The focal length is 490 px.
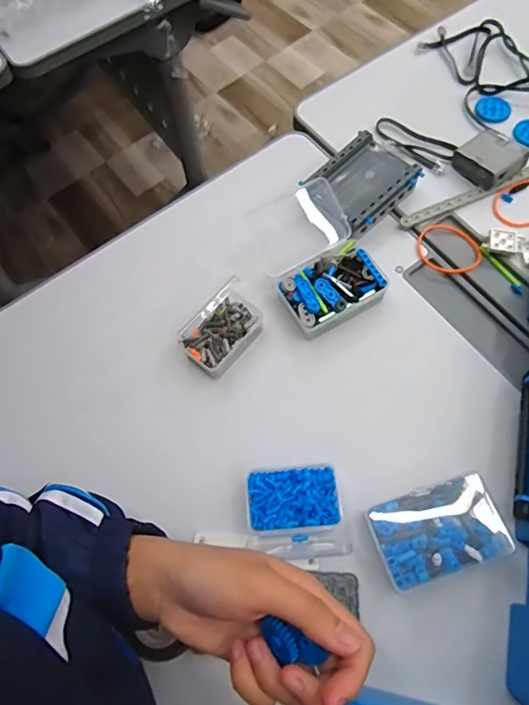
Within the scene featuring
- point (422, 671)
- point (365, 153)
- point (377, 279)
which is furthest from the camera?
point (365, 153)

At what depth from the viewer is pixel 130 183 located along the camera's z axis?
4.664ft

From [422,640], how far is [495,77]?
1.975 feet

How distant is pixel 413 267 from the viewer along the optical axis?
0.50m

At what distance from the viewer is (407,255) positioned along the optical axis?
0.50 metres

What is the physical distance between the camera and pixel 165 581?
0.968 feet

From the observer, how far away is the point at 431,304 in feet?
1.60

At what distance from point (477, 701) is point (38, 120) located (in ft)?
5.17

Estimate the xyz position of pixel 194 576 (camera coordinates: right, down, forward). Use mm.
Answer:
(-40, 128, 284)

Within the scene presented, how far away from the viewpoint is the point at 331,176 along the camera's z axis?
1.661 feet

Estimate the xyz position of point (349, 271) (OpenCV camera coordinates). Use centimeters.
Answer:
(8.1, -7.8, 46.8)

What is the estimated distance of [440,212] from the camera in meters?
0.51

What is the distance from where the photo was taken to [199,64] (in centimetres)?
152.8

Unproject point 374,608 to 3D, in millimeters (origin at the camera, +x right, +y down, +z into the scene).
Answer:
(84, 196, 385)

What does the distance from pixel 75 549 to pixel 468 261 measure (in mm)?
431

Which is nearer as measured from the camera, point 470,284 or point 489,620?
point 489,620

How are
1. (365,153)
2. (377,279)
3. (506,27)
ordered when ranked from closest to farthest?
(377,279) → (365,153) → (506,27)

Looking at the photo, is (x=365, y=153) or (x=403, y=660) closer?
(x=403, y=660)

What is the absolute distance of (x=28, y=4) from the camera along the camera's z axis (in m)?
0.66

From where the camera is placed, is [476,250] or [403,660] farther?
[476,250]

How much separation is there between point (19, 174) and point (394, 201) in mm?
1285

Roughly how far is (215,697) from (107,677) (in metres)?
0.15

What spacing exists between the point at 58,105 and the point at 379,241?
1.26 meters
